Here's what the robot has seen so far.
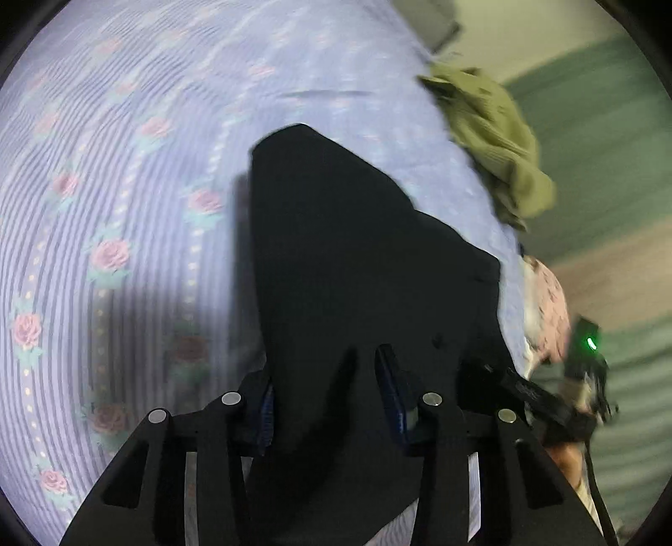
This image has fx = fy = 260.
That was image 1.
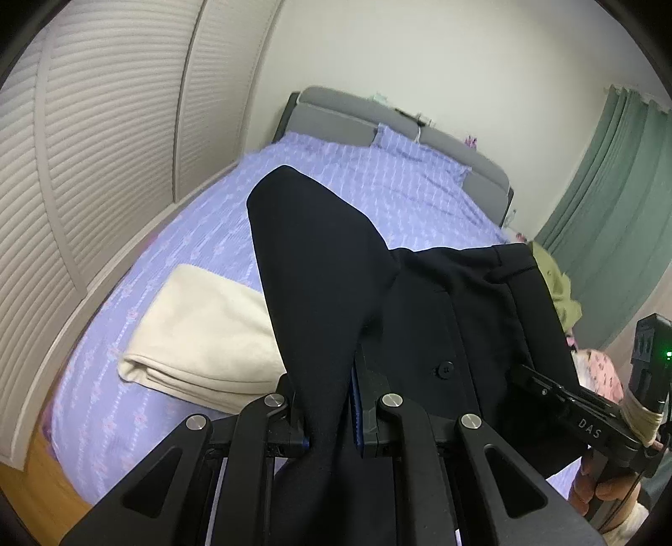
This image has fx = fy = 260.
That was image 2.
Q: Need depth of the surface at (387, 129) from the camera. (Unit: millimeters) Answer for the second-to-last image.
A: The surface at (387, 129) has a depth from the camera of 276 millimetres.
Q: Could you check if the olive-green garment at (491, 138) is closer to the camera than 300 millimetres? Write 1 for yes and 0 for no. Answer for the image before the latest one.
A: 0
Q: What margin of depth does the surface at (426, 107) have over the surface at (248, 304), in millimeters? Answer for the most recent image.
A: Seen from the camera, the surface at (426, 107) lies further off than the surface at (248, 304) by about 1082 millimetres.
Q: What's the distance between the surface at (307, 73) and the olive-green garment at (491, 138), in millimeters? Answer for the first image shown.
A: The surface at (307, 73) and the olive-green garment at (491, 138) are 462 millimetres apart.
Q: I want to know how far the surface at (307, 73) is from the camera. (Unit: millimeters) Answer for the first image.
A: From the lens, the surface at (307, 73) is about 214 millimetres away.
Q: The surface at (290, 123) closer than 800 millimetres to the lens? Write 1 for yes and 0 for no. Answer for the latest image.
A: 0
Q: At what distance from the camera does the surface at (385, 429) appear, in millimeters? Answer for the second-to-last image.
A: The surface at (385, 429) is at a depth of 120 millimetres.
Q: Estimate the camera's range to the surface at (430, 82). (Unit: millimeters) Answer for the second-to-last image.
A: The surface at (430, 82) has a depth from the camera of 475 millimetres.
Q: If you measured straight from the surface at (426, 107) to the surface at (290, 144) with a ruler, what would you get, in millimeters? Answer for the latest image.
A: The actual distance between the surface at (426, 107) and the surface at (290, 144) is close to 1123 millimetres.
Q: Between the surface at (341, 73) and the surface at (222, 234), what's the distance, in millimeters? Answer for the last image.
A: The vector from the surface at (341, 73) to the surface at (222, 234) has a length of 1706 millimetres.
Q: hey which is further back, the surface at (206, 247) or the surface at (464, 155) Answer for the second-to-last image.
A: Looking at the surface at (206, 247) and the surface at (464, 155), the one further back is the surface at (464, 155).
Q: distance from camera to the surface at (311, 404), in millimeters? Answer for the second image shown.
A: The surface at (311, 404) appears at a camera distance of 82 millimetres.
